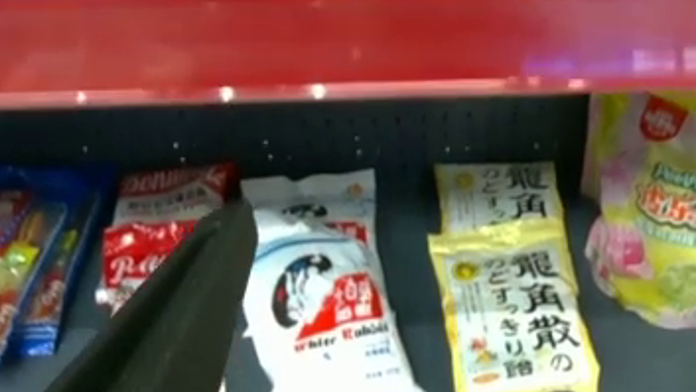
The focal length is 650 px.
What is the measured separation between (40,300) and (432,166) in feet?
1.145

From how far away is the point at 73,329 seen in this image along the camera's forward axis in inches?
21.91

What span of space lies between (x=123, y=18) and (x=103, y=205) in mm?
441

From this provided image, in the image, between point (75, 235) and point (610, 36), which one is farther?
point (75, 235)

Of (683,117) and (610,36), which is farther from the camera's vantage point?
(683,117)

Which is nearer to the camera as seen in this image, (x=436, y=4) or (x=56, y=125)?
(x=436, y=4)

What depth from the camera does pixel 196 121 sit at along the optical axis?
608 mm

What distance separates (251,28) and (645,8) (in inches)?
4.98

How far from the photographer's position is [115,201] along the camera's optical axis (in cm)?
64.2

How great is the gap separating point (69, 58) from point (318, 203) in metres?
0.364

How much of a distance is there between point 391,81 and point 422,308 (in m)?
0.331

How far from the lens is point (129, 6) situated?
224 millimetres

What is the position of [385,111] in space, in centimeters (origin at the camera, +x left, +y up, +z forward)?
(-3.4, 7.3, 58.1)

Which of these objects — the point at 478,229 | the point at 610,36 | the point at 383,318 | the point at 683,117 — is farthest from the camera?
the point at 478,229

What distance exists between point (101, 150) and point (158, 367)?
0.587 m

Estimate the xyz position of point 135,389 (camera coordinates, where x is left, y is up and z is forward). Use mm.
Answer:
(27, -25, 88)

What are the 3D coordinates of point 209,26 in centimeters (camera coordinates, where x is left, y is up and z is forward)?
(4.3, 5.3, 22.2)

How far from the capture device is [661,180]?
1.410 ft

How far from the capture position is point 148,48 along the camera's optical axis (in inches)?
8.96

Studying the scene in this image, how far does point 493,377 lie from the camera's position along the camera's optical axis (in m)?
0.457

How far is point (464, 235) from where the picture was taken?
0.551m

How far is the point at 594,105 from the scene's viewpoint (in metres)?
0.502

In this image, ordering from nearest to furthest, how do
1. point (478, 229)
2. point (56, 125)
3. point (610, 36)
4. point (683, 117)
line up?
point (610, 36) < point (683, 117) < point (478, 229) < point (56, 125)
